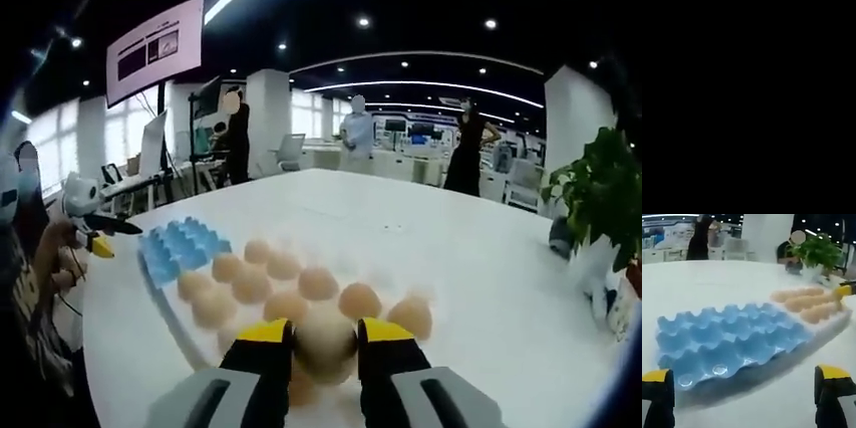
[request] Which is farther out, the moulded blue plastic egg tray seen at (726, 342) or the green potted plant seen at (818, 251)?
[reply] The green potted plant.
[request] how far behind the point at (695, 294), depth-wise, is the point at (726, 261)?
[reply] 61.1 cm.
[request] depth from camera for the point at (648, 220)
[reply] 283.4 cm.
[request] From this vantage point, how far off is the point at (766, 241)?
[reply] 293.4 cm.
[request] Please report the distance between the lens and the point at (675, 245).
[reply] 212.0 cm.
